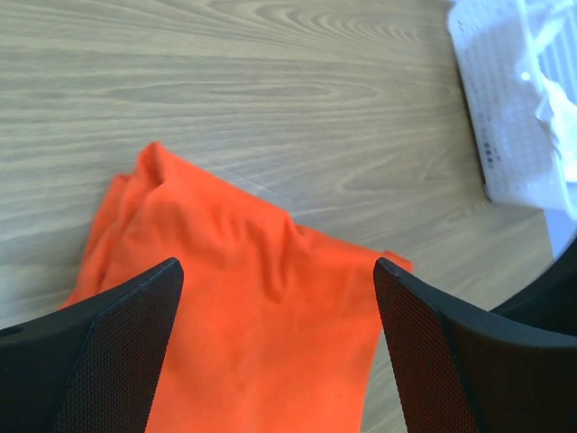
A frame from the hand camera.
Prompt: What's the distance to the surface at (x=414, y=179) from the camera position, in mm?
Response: ~409 mm.

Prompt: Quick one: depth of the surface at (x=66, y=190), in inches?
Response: ~8.6 in.

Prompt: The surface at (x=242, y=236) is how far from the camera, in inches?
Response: ~10.0 in.

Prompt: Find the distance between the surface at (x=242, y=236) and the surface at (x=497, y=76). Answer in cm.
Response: ~39.2 cm.

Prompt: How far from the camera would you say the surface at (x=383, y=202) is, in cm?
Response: ~37.7 cm.

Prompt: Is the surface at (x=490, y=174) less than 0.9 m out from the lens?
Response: Yep.

